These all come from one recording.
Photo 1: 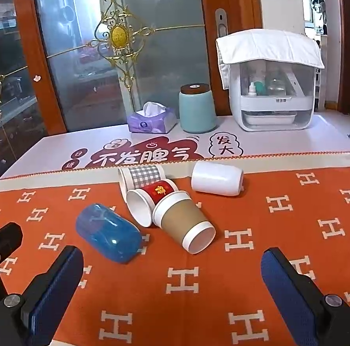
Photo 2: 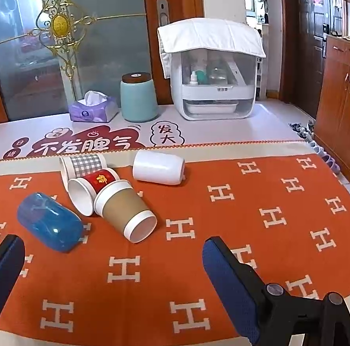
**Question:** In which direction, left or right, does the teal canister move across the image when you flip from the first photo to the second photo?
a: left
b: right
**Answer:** a: left

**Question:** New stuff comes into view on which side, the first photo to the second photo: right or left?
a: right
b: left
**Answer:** a: right

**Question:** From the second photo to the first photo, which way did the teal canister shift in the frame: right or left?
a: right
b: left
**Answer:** a: right

